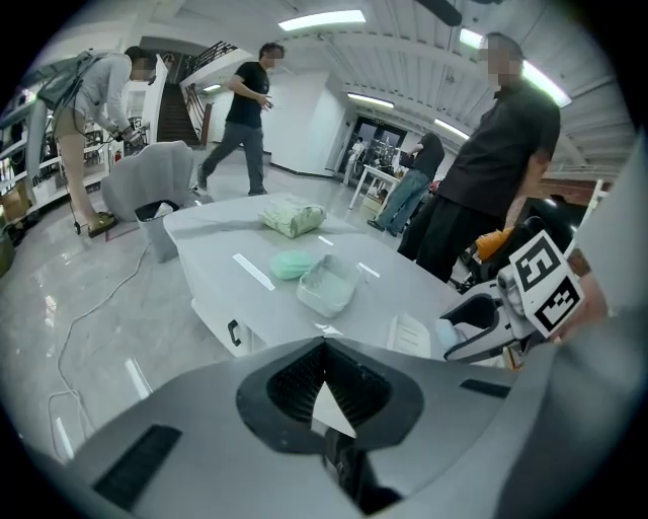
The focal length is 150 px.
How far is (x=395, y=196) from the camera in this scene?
1.807 meters

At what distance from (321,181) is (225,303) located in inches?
167.90

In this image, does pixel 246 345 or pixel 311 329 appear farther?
pixel 246 345

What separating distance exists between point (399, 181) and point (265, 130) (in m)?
3.921

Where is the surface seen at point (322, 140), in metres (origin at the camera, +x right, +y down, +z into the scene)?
(0.018, -3.345, 3.552)

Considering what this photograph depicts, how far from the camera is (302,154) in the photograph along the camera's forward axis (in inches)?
133.06

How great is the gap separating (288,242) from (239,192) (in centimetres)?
199.6

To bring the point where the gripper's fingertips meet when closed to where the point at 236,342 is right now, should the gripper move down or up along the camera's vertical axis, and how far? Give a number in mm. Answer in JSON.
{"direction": "down", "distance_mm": 140}

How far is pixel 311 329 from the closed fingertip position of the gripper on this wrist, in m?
0.101

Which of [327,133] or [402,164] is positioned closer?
[402,164]

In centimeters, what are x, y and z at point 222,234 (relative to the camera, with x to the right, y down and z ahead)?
(-21.2, -5.8, 28.9)

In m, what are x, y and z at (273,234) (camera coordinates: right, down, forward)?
(-0.114, -0.065, 0.350)

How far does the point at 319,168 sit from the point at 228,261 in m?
4.869

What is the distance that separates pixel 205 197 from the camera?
1.306 meters

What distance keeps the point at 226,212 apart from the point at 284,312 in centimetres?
32.2

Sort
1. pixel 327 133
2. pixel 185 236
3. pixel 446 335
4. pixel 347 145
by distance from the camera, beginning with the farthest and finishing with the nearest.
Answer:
pixel 347 145 → pixel 327 133 → pixel 185 236 → pixel 446 335

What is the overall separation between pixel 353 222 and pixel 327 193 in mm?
1288

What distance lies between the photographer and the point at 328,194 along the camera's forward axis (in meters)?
2.917

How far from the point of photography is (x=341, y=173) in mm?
4856

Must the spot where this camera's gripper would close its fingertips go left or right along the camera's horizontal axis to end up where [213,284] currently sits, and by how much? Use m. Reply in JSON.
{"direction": "left", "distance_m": 0.171}

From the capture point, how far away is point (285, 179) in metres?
2.863

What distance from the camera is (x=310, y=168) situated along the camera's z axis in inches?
154.70

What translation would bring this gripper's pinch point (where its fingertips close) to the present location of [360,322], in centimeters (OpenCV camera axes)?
(5.6, 4.6, 12.6)

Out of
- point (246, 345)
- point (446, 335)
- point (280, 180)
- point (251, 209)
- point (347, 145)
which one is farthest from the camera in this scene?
point (347, 145)

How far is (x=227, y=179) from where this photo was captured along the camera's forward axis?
2.051 metres

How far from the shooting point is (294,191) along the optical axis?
241.3 cm

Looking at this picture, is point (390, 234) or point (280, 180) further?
point (280, 180)
